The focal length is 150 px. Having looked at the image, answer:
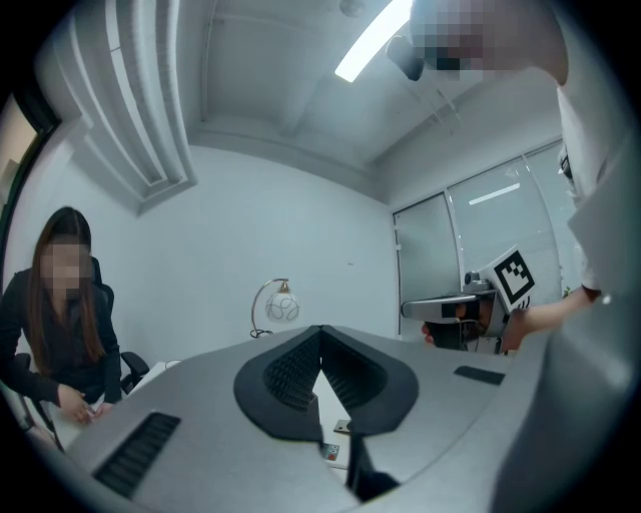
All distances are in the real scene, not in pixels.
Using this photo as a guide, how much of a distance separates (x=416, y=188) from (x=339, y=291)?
1930 mm

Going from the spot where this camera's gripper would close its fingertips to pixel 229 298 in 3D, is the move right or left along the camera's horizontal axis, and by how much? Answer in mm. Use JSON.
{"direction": "left", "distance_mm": 770}

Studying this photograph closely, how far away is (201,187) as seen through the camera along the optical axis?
1154 millimetres

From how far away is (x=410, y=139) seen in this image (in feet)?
6.655

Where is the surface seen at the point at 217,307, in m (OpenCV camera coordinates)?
(-0.851, 0.438, 1.085)

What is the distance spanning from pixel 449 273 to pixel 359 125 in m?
2.418

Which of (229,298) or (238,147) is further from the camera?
(238,147)

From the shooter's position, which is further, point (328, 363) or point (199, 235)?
point (199, 235)

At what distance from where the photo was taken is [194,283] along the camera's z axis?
1.030 m

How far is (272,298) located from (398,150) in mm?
3146

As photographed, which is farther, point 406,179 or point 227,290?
point 406,179

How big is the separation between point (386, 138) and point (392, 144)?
0.612 feet

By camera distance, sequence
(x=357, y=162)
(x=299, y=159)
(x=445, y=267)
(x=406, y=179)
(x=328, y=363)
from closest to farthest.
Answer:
1. (x=328, y=363)
2. (x=445, y=267)
3. (x=299, y=159)
4. (x=406, y=179)
5. (x=357, y=162)

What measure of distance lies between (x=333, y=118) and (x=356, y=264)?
6.938 ft

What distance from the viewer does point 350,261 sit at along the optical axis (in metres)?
1.797

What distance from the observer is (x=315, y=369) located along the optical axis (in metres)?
0.095

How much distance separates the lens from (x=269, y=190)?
1470mm

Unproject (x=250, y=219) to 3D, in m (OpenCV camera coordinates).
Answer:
(-0.652, -0.328, 1.336)

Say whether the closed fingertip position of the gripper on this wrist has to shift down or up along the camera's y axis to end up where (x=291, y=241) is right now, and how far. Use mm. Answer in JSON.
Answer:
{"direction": "up", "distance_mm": 181}

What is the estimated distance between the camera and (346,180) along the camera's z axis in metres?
2.177

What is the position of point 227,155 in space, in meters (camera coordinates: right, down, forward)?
(-0.991, -1.066, 1.309)

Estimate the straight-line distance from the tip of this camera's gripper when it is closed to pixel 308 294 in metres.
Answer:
1.424

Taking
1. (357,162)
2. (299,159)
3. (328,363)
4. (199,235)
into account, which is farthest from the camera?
(357,162)

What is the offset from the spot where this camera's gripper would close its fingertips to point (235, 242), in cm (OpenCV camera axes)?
(-75.5, -15.8, 113.2)

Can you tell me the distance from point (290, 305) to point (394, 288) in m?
2.015

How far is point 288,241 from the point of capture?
1.477 m

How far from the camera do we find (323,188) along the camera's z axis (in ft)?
5.878
